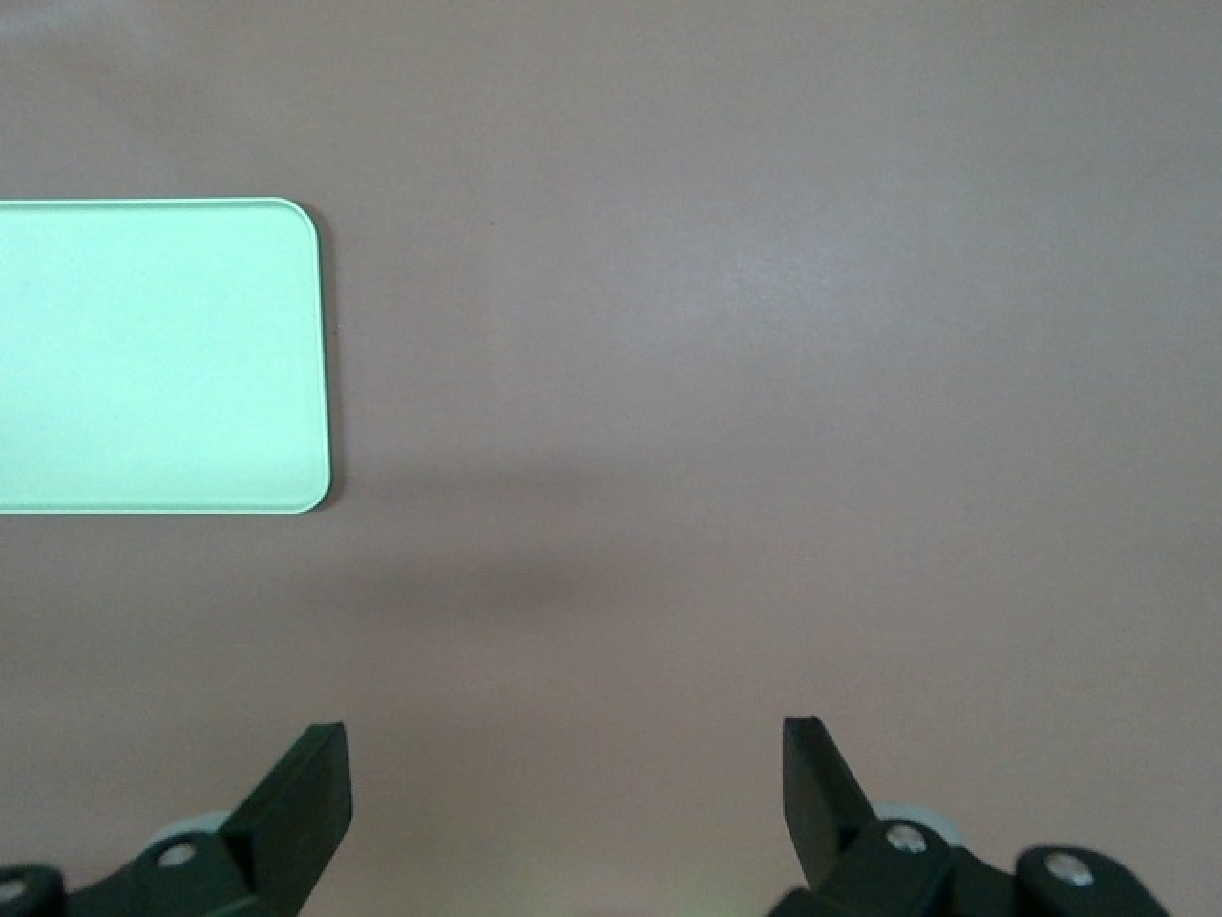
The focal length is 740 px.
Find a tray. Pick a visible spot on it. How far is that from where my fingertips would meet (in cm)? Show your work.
Where the fingertips would meet: at (567, 730), depth ≈ 16.4 cm
Tray: at (163, 381), depth ≈ 63.5 cm
Forward = object depth - fingertip depth = 63.5 - 16.4 = 47.1 cm
Right of the fingertips ≈ -38.1 cm
Down from the fingertips ≈ -12.9 cm
Straight-line distance = √(forward² + right² + down²) = √(47.1² + (-38.1)² + (-12.9)²) = 61.9 cm
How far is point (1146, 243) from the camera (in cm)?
59.2
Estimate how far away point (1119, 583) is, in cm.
63.3
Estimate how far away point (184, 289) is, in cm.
62.3
